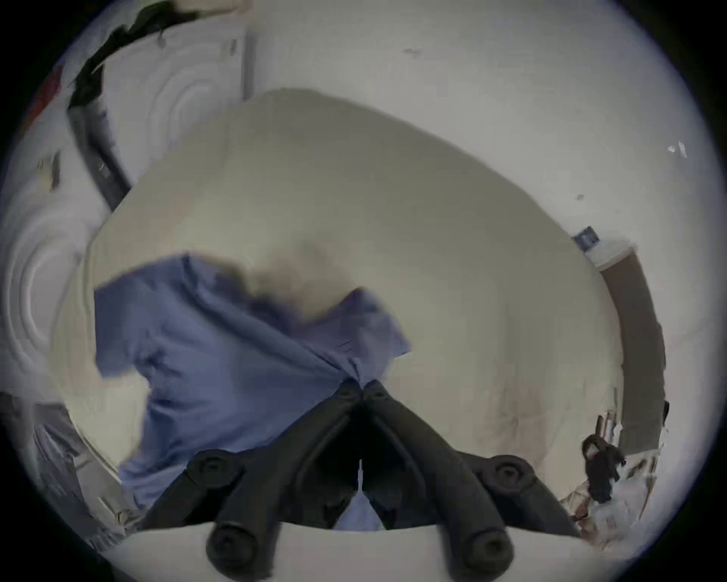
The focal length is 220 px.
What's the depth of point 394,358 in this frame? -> The image puts point 394,358 at a depth of 281 mm.
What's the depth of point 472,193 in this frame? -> The image puts point 472,193 at a depth of 529 mm.
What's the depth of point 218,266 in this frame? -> The image puts point 218,266 at a depth of 263 mm.
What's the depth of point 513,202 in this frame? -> The image puts point 513,202 at a depth of 617 mm.
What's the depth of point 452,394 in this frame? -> The image puts point 452,394 at a depth of 285 mm.
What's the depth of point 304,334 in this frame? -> The image puts point 304,334 at a depth of 259 mm.
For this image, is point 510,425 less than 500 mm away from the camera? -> yes
